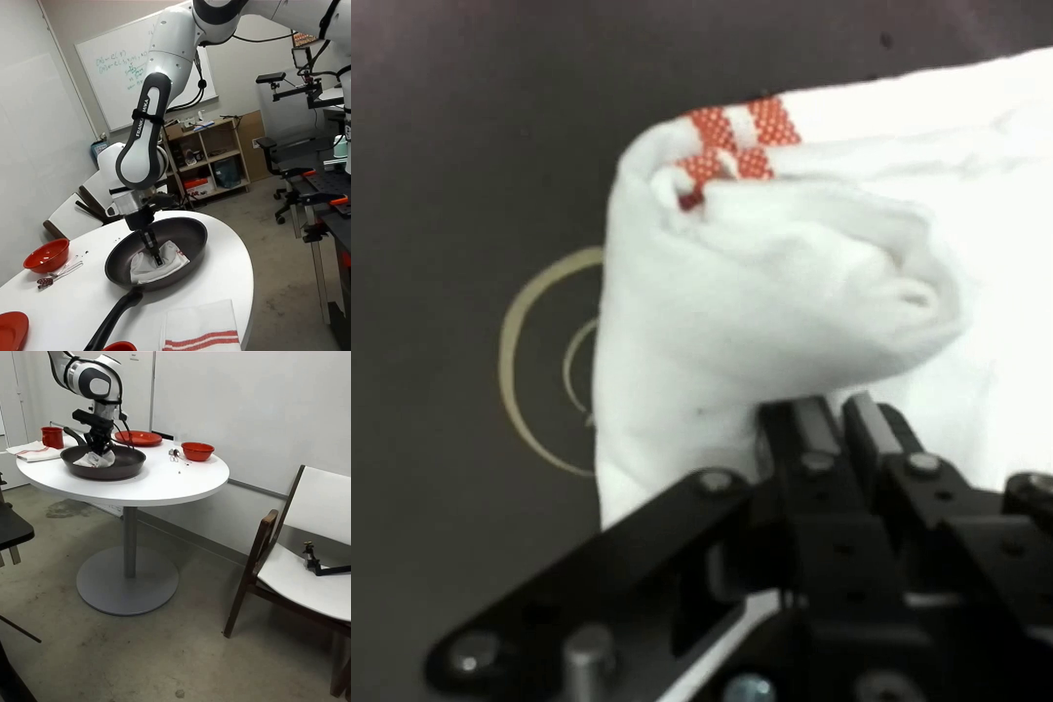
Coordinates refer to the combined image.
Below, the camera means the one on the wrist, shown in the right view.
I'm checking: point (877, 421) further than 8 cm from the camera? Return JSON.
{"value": true}
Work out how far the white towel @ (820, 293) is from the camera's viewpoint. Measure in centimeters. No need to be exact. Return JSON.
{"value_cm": 15}
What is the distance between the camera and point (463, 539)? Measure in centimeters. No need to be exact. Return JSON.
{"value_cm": 18}
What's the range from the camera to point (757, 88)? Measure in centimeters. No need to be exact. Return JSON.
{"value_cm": 16}
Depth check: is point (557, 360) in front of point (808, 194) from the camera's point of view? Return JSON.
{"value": false}
